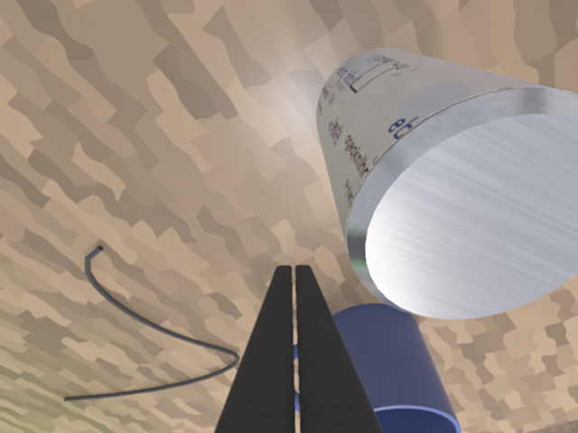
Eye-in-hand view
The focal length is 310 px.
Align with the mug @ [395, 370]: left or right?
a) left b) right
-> b
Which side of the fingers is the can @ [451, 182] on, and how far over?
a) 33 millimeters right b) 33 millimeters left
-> a
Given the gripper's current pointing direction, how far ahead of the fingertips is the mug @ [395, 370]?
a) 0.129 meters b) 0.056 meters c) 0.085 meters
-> b
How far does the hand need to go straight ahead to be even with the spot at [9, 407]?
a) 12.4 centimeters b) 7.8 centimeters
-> a
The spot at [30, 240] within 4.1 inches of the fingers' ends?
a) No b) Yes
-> a
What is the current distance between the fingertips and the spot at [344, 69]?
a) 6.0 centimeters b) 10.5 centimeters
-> b
